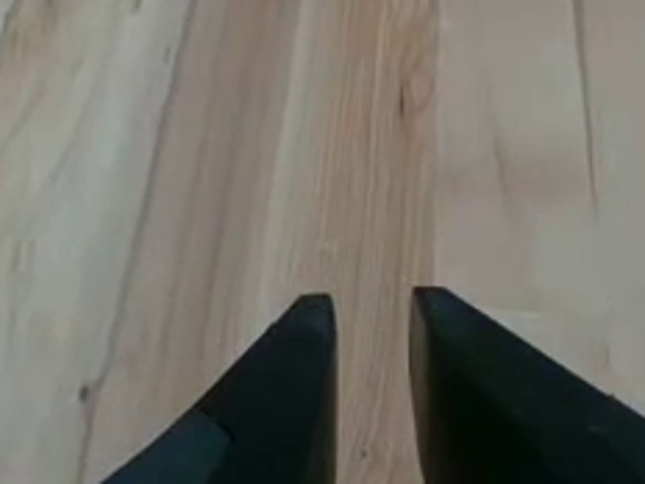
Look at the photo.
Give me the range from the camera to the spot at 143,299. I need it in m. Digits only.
0.223
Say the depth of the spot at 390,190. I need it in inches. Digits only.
9.7
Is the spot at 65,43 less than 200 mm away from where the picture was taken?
No.
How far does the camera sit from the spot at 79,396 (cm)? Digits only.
20.9
